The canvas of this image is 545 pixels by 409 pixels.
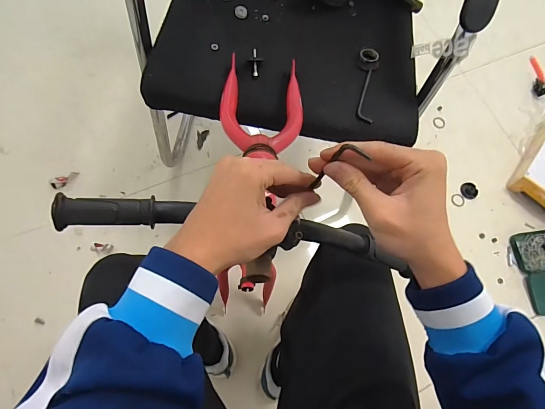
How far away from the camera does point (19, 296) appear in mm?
861

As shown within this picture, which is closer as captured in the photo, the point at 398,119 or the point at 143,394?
the point at 143,394

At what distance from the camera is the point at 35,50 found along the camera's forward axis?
1.044m

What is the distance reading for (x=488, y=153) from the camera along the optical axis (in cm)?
112.1

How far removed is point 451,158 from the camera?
1114mm

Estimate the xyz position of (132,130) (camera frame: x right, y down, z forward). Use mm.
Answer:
(-395, -210, 987)

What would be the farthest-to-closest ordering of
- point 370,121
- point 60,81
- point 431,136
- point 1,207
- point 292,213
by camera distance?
point 431,136 → point 60,81 → point 1,207 → point 370,121 → point 292,213

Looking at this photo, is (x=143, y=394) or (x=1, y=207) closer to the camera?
(x=143, y=394)

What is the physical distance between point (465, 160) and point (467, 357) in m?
1.004

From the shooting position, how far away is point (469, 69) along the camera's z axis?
119.6cm

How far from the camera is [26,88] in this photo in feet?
3.307

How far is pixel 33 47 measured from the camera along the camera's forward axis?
41.34 inches

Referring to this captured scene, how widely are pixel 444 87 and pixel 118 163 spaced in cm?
110.5

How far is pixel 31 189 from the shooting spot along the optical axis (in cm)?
92.4

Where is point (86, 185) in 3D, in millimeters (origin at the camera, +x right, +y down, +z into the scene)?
(-508, -51, 960)

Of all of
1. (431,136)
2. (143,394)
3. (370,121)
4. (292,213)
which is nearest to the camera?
(143,394)

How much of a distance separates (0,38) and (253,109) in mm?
984

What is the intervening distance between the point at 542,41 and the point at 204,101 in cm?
146.1

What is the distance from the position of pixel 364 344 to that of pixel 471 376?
0.150 metres

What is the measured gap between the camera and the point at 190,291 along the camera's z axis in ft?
0.816

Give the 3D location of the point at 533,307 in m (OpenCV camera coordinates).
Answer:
(0.753, 0.297, 0.971)

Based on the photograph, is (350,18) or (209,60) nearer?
(209,60)

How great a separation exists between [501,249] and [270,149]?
0.925 meters
